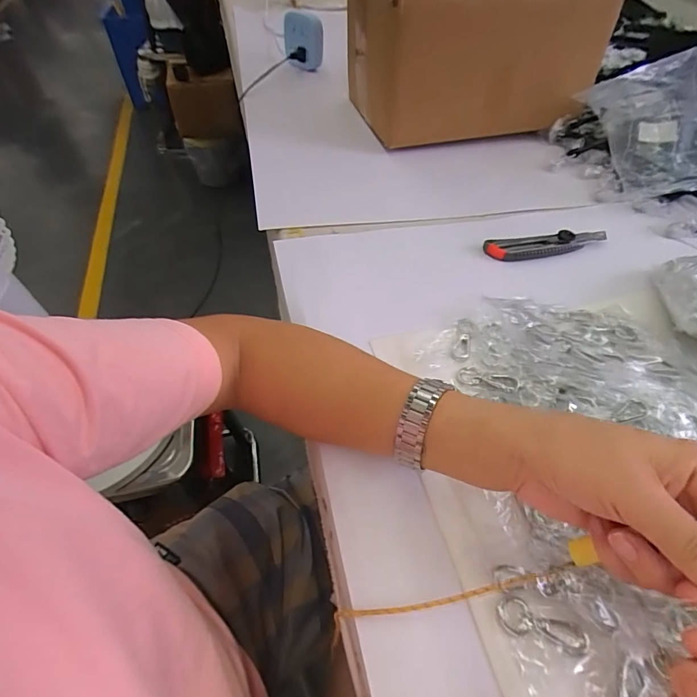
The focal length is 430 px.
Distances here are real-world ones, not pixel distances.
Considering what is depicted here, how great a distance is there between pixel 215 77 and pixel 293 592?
5.641 feet

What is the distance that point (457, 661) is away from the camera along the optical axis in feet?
0.91

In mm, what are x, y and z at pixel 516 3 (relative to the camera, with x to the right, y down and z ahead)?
(256, -526, 648)

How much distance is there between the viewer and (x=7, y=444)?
0.19 metres

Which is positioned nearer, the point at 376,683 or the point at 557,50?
the point at 376,683

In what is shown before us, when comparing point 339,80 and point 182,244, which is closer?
point 339,80

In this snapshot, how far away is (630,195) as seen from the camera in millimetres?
617

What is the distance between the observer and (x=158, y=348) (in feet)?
1.02

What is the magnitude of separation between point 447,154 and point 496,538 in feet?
2.19

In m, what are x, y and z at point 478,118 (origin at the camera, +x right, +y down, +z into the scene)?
(0.345, -0.610, 1.128)

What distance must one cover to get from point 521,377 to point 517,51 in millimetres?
761

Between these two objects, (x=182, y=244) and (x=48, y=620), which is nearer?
(x=48, y=620)

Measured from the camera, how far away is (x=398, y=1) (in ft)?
2.26

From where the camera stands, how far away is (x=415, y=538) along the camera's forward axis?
0.33m

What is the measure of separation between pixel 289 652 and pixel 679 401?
0.48m

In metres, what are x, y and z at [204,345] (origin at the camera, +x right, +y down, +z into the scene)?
(-0.114, -0.002, 0.336)

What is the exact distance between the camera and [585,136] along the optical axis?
0.73 metres

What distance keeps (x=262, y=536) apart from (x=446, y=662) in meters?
0.29

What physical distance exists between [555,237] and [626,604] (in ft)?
1.41

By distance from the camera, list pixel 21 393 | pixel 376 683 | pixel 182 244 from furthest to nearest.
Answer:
pixel 182 244
pixel 376 683
pixel 21 393

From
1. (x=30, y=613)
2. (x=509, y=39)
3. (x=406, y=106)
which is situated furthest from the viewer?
(x=406, y=106)

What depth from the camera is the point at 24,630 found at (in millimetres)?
182

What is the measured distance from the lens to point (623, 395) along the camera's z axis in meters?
0.36
